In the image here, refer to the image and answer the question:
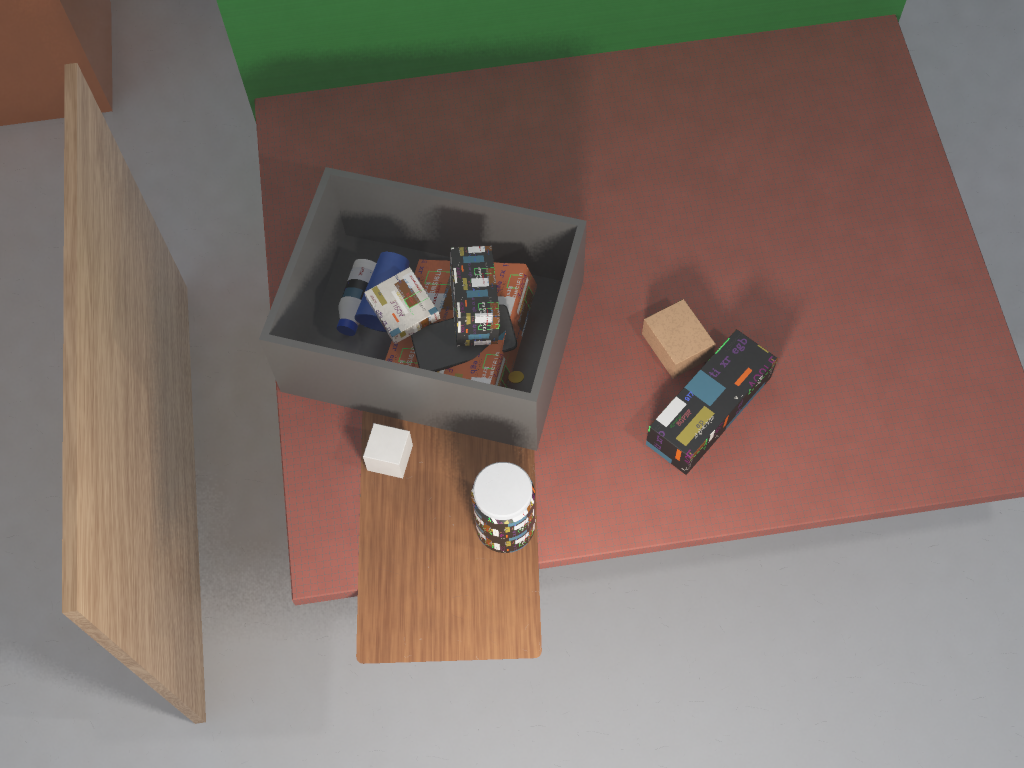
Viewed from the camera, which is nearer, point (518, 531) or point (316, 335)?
point (518, 531)

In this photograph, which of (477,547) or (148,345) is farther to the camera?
(148,345)

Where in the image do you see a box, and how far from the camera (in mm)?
(402, 305), 1875 mm

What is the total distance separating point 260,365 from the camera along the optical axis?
2663mm

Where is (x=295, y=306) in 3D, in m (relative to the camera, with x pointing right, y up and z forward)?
(-0.318, 0.114, 1.907)

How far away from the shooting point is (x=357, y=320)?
76.26 inches

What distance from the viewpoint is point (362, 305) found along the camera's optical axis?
1.913m

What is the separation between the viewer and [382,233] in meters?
2.048

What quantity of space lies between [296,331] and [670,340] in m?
0.559

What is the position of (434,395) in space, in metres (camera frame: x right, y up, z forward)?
(-0.109, -0.016, 1.829)

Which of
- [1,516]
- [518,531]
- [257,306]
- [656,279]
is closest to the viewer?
[518,531]

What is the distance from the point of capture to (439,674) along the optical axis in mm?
2376

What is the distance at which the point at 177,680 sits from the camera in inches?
85.83

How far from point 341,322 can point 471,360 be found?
0.232m

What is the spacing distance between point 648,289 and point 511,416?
353 mm

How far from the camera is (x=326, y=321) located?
201.4cm

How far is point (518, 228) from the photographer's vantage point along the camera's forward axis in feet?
6.337

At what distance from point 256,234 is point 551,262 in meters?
1.023
